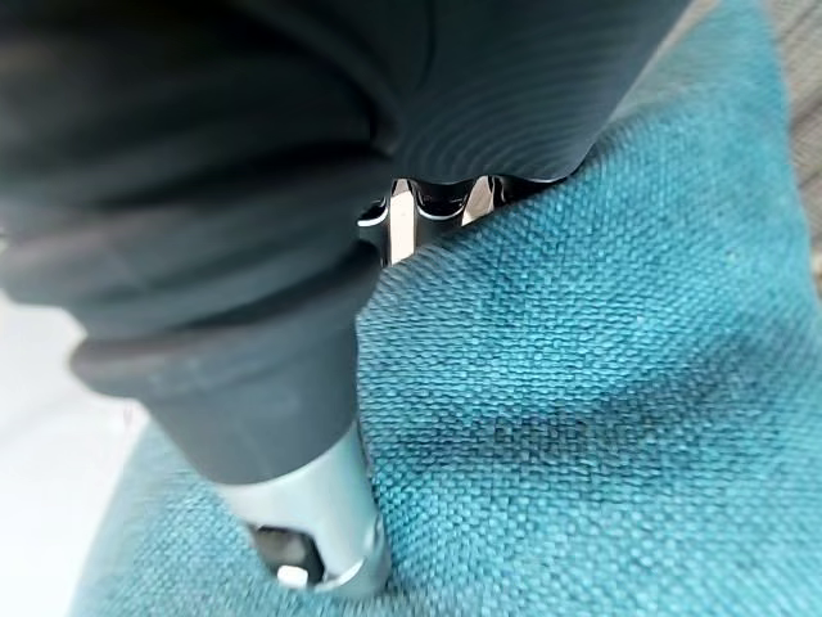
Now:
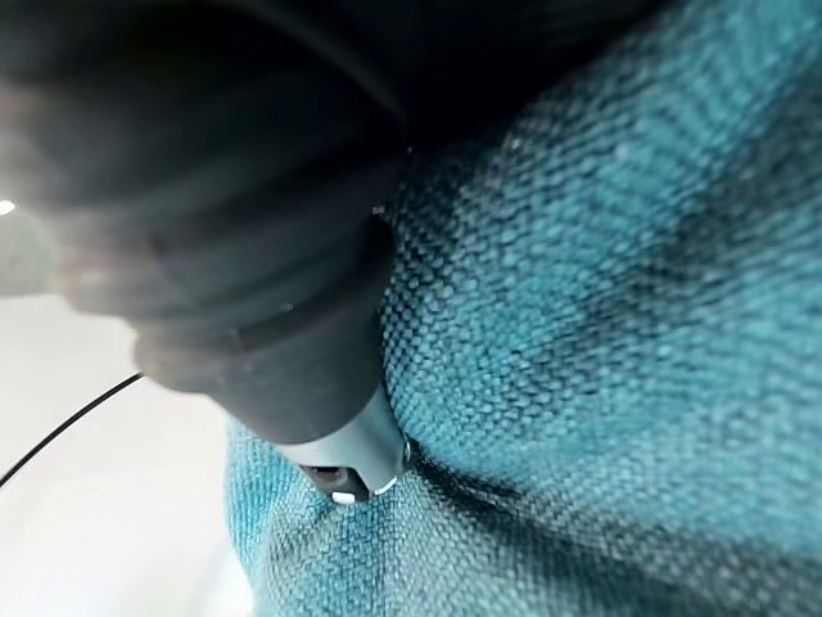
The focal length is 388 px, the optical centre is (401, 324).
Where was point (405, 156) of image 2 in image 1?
moved
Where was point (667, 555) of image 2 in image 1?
out of view
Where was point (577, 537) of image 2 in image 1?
out of view
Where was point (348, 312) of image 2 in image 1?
moved
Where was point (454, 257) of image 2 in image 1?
moved
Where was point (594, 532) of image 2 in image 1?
out of view
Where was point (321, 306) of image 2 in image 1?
moved
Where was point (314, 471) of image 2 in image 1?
on the gripper
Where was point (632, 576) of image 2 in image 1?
out of view
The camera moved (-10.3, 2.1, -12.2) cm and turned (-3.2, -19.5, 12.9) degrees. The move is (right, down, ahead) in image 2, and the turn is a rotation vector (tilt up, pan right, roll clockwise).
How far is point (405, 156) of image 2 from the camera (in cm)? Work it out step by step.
Match in image 1: it moved, so can't triangulate
Depth by eye: about 6.8 cm
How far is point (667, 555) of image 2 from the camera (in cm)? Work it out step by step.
Match in image 1: out of view, so can't triangulate
Depth by eye: about 6.7 cm
